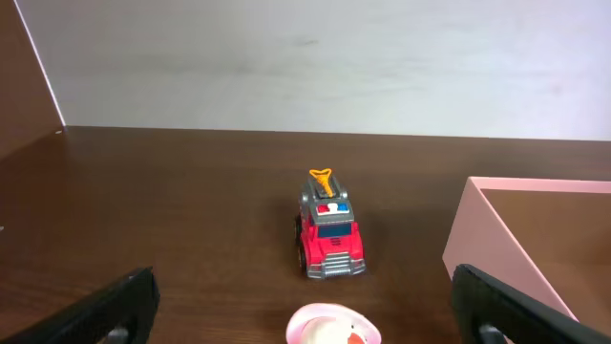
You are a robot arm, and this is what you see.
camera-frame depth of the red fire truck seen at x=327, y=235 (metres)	0.30
